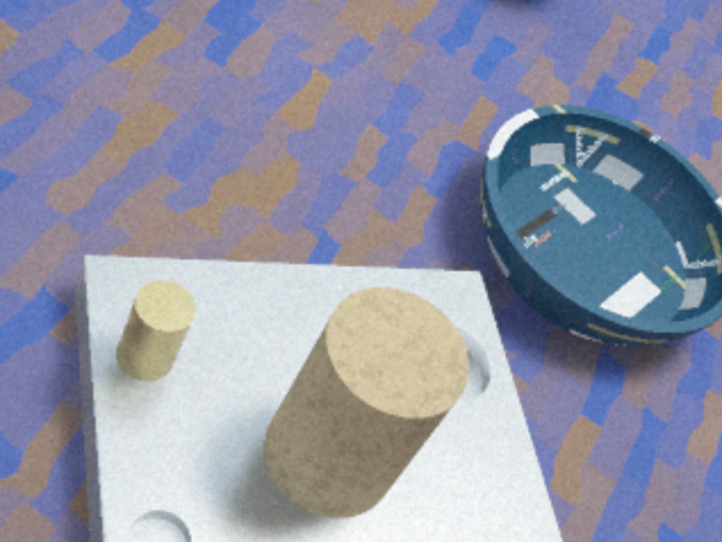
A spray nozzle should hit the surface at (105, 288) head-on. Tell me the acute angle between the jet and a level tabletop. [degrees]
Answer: approx. 90°
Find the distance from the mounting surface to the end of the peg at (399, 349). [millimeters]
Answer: approx. 58 mm
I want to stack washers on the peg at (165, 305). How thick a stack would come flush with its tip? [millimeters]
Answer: approx. 27 mm
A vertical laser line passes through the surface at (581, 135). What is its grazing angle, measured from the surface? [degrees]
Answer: approx. 20°
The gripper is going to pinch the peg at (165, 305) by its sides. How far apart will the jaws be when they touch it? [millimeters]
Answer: approx. 18 mm
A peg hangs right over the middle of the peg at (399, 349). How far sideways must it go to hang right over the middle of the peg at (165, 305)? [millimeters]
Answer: approx. 62 mm
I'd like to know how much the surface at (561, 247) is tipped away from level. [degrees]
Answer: approx. 0°
